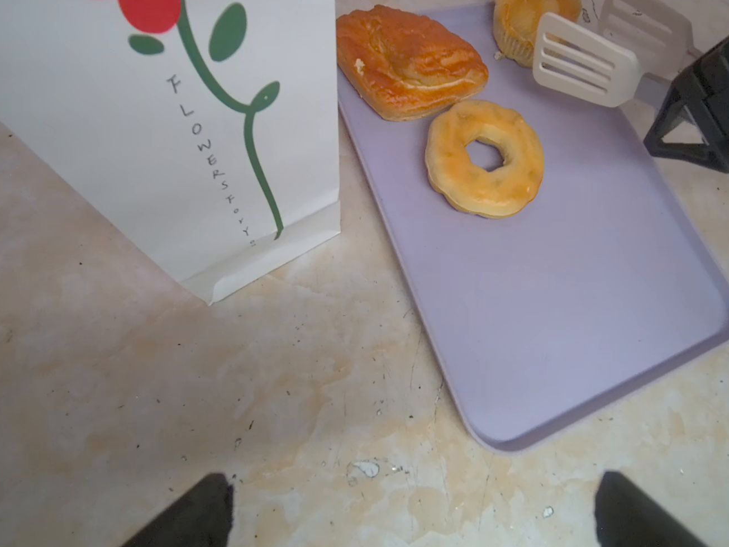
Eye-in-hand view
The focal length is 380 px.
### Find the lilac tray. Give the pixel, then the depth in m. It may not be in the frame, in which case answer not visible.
x=565, y=309, 0.284 m

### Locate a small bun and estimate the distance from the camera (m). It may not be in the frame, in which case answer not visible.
x=529, y=8, 0.340 m

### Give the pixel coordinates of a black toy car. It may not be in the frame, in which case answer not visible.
not visible

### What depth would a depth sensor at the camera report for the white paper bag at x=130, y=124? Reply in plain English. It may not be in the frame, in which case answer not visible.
It's roughly 0.142 m from the lens.

